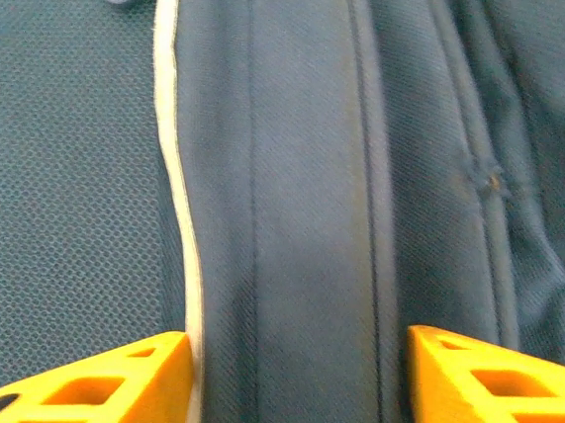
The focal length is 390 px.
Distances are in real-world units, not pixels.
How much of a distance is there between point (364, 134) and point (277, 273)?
41 millimetres

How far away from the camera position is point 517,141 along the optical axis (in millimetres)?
104

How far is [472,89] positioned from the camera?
0.102m

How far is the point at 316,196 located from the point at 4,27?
0.113 m

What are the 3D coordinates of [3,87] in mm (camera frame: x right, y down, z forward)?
(-86, -38, 119)

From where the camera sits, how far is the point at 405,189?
0.329 feet

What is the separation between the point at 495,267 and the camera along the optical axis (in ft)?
0.309

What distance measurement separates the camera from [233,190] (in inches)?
3.99

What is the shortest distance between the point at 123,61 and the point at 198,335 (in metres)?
0.082

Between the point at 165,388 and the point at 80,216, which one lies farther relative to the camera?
the point at 80,216

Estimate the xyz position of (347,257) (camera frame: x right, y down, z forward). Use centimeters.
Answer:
(1.6, 1.1, 9.3)

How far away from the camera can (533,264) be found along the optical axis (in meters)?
0.099

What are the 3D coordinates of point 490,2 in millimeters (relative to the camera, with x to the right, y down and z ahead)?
(59, -59, 105)

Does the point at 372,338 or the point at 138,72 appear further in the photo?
the point at 138,72

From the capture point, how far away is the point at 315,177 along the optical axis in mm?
97

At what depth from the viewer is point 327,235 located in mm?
95

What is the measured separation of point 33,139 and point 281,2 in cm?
8.4

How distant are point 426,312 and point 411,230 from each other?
2.1 centimetres

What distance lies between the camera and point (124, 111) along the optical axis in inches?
4.42

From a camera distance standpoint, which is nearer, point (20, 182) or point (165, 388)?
point (165, 388)

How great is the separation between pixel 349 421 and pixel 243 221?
0.054 metres
